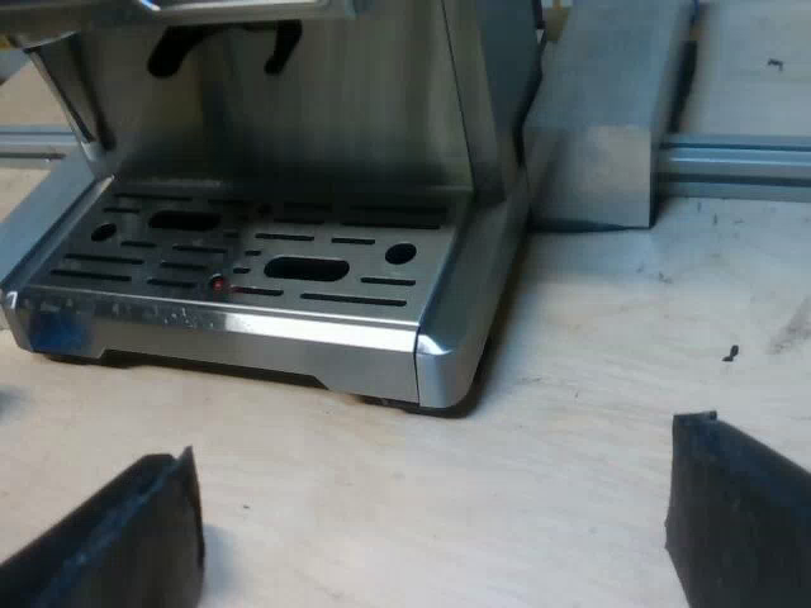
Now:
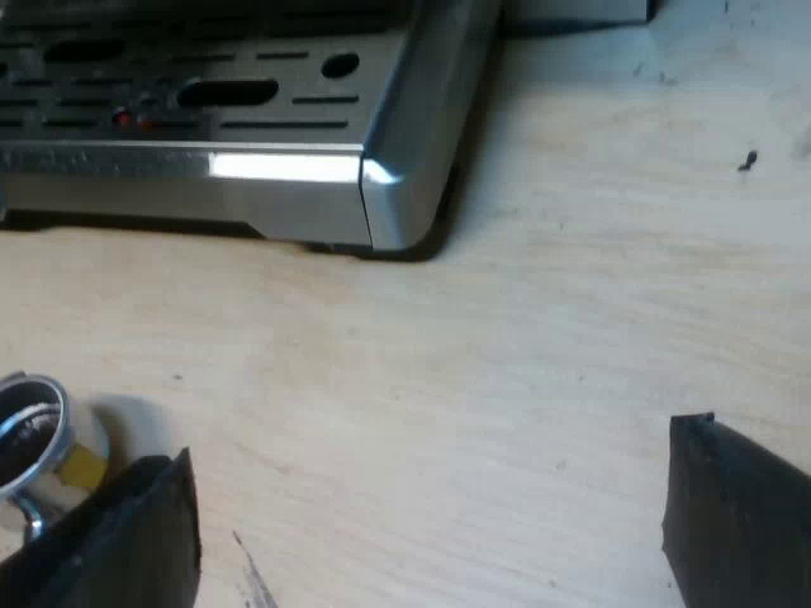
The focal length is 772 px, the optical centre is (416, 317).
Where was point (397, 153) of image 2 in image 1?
[446, 331]
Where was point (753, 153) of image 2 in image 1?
[735, 347]
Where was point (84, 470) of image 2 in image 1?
hidden
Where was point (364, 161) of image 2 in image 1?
[419, 335]
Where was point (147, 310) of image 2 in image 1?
[221, 445]
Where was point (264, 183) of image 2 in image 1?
[334, 347]
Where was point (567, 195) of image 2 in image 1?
[581, 370]
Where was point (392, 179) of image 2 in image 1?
[442, 351]
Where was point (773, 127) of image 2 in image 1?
[752, 326]
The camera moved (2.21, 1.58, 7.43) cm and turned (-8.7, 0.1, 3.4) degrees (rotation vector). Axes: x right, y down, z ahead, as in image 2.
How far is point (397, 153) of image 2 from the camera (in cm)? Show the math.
Match in image 1: (446, 331)
Lens distortion: small
With the camera's turn undone = (446, 331) rotated by (8.7, -0.1, -3.4) degrees = (442, 211)
Parallax in y = 211 − 153 = 58 px
Pixels from centre = 211 − 317 = -106 px
Depth = (focal length × move down − pixels from centre × move ahead) / parallax = (772 × 1.58 − (-106) × 7.43) / 58 = (1219.76 − (-787.58)) / 58 = 2007.34 / 58 = 34.6 cm
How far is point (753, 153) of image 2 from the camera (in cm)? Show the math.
Match in image 1: (735, 347)
Lens distortion: small
With the camera's turn undone = (735, 347) rotated by (8.7, -0.1, -3.4) degrees = (734, 210)
Parallax in y = 210 − 153 = 57 px
Pixels from centre = 210 − 317 = -107 px
Depth = (focal length × move down − pixels from centre × move ahead) / parallax = (772 × 1.58 − (-107) × 7.43) / 57 = (1219.76 − (-795.01)) / 57 = 2014.77 / 57 = 35.3 cm
